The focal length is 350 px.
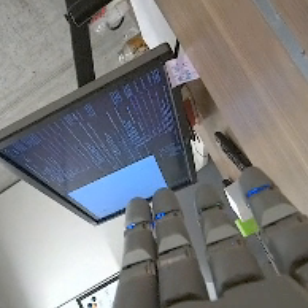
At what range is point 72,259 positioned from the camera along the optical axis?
7.327ft

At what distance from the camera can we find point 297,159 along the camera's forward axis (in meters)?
0.38

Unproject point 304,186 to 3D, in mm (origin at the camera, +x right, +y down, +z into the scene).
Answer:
(150, 35, 390)

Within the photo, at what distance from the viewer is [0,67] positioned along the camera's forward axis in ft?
4.82

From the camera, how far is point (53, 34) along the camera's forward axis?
150.8 cm

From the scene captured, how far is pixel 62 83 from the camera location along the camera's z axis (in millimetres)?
1823

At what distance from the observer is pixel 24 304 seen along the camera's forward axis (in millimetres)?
2181

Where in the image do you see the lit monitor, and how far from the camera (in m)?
(99, 149), 0.767 m

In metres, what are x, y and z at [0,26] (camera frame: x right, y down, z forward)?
(-0.573, -0.427, 1.308)

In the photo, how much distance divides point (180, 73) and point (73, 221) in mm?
1834

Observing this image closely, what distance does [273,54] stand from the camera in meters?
0.32

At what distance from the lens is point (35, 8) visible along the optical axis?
134.3cm

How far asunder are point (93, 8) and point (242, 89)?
392 millimetres

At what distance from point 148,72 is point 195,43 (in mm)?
134
